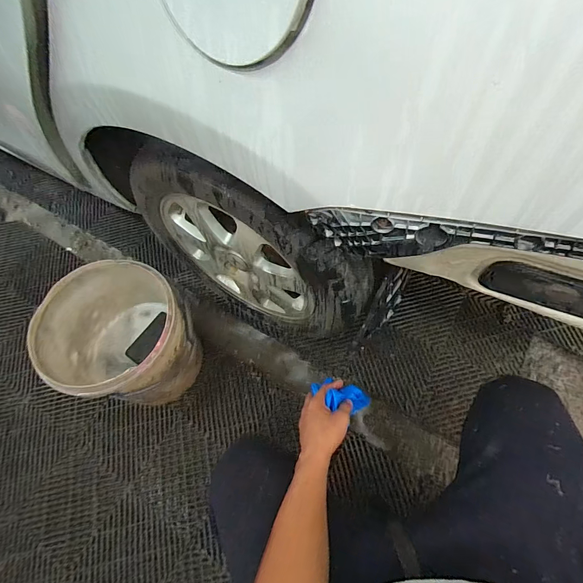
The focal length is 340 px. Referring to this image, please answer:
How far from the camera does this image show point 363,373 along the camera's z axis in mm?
940

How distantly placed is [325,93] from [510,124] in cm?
15.6

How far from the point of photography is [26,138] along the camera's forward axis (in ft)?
2.348

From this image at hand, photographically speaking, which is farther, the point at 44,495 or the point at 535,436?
the point at 44,495

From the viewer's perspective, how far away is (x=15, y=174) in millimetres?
1367

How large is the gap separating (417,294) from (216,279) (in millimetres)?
594

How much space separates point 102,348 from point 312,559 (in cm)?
69.5

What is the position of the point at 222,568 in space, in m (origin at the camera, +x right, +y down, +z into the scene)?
(-0.150, 0.602, 0.751)

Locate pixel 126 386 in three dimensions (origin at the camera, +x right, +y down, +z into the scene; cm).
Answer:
(-31.7, 18.2, 66.3)

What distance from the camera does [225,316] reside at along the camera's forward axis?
1057 millimetres

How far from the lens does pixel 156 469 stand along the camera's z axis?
855 mm

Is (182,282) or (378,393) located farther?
(182,282)

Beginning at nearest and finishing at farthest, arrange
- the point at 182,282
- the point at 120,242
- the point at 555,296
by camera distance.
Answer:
the point at 555,296 → the point at 182,282 → the point at 120,242

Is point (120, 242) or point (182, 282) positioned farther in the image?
point (120, 242)

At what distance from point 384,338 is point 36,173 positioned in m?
1.250

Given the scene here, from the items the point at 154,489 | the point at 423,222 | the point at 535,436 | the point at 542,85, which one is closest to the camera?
the point at 542,85

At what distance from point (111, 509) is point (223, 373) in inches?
15.79

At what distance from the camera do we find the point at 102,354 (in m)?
0.868

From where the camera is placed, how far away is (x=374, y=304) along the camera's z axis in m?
0.643

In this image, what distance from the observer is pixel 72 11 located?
0.370 m

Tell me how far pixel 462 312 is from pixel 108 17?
3.214 ft

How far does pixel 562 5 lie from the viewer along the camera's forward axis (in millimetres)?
215

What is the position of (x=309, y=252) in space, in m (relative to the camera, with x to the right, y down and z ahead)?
(0.029, -0.064, 0.562)
